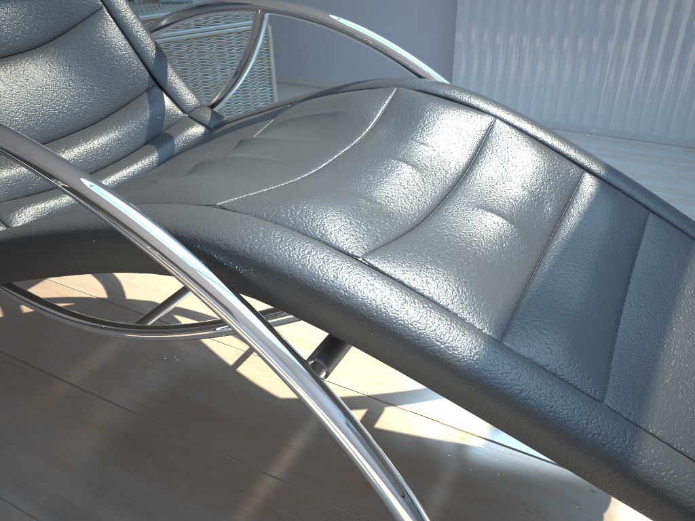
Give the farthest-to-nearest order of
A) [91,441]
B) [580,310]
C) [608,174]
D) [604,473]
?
[91,441] > [608,174] > [580,310] > [604,473]

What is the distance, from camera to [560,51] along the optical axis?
91.0 inches

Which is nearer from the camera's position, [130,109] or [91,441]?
[91,441]

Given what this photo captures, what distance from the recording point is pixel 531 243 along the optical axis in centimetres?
87

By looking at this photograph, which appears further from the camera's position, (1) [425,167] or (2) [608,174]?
(2) [608,174]

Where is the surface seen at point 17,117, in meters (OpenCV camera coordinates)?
(-0.65, -0.28, 1.19)

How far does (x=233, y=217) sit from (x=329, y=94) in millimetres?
610

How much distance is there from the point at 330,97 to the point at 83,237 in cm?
59

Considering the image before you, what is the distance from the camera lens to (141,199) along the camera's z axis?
2.75ft

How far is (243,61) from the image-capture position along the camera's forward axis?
1.40 metres

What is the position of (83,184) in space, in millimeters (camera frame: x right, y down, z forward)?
(-291, -84, 663)

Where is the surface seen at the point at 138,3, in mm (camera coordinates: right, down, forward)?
(-803, -991, 2315)

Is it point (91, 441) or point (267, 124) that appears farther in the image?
point (267, 124)

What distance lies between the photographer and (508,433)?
2.05 ft

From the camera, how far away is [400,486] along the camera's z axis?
2.18 feet

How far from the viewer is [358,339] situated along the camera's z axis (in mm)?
640

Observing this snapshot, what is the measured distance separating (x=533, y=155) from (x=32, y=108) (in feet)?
3.22

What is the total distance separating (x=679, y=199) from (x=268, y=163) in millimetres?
1514

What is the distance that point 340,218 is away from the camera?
29.3 inches

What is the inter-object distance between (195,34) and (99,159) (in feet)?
3.60

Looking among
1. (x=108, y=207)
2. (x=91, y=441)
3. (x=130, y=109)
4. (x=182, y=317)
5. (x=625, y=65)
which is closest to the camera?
(x=108, y=207)

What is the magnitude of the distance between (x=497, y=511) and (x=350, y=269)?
1.87 feet

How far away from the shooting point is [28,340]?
140 cm
